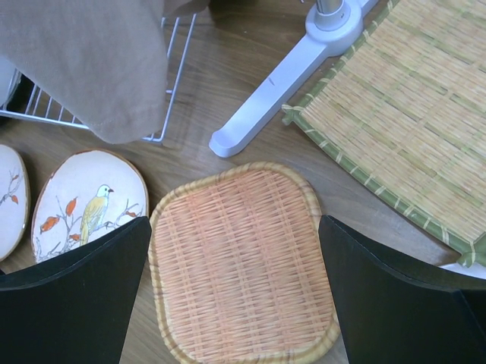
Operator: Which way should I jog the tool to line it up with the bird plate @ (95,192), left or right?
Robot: Left
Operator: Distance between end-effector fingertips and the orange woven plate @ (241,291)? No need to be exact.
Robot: 19 centimeters
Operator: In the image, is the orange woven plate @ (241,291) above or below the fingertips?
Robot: Below
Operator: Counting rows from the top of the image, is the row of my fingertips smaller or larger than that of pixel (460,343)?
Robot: Smaller
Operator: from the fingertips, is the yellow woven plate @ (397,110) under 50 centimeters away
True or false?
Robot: True
